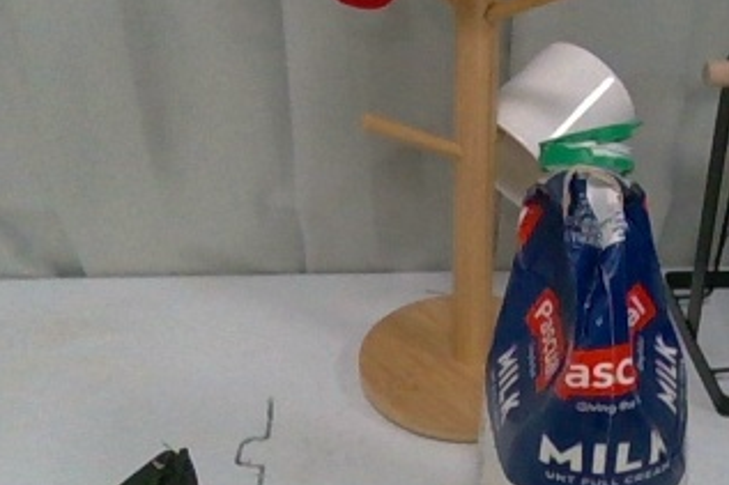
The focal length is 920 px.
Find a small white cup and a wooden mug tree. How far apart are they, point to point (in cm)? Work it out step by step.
Small white cup: at (569, 90), depth ≈ 46.5 cm
Wooden mug tree: at (424, 350), depth ≈ 52.4 cm
Difference across the image ≈ 15.7 cm
Depth difference = 52.4 - 46.5 = 5.9 cm
Total distance = √(difference across the image² + depth difference²) = √(15.7² + 5.9²) = 16.8 cm
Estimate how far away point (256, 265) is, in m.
0.61
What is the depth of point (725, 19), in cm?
52.1
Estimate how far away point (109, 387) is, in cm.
51.8
